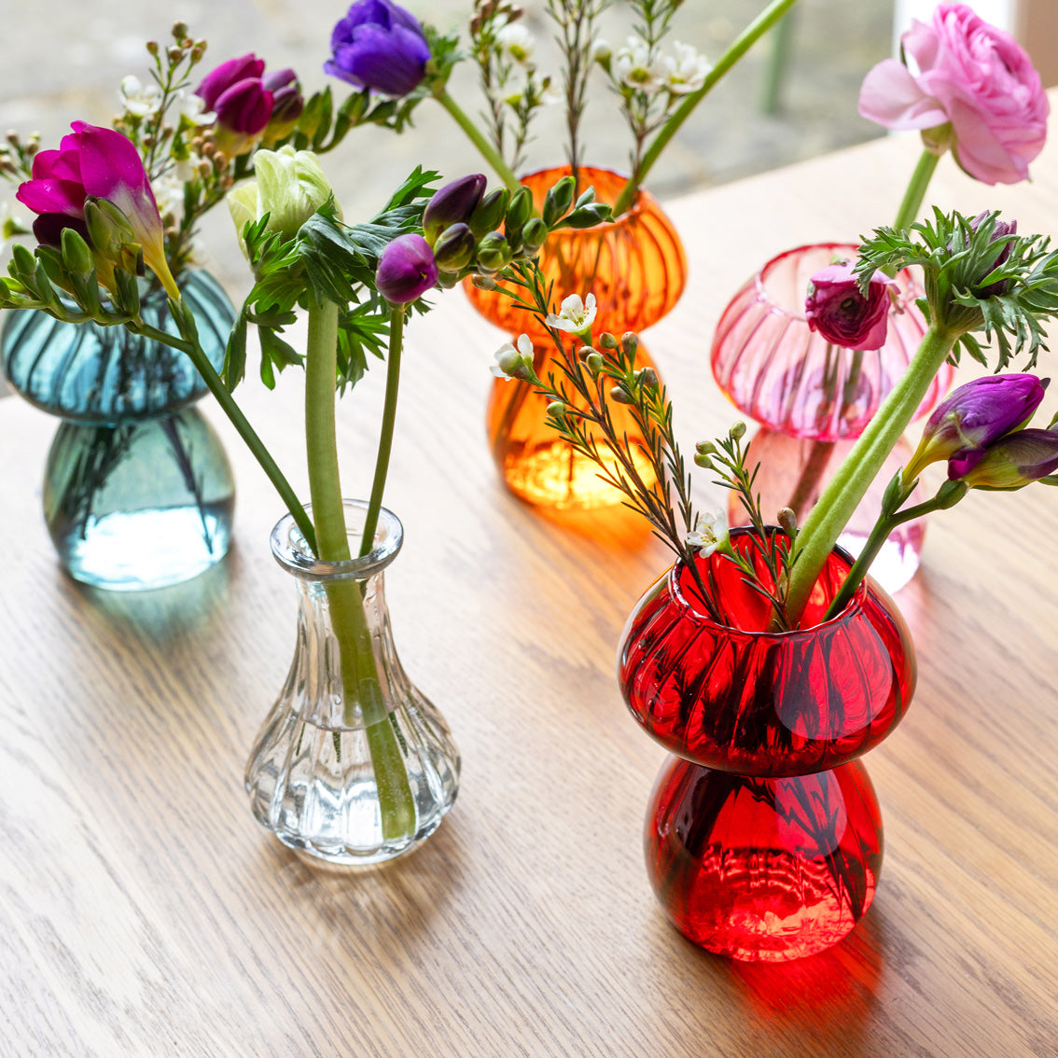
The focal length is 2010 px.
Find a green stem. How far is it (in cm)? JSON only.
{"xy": [347, 590], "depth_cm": 64.0}
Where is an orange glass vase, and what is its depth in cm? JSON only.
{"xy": [621, 299], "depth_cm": 79.9}
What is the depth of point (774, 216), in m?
1.028
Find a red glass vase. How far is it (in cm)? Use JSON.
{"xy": [764, 755], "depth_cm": 58.4}
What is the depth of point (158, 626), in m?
0.788
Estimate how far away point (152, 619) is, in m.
0.791
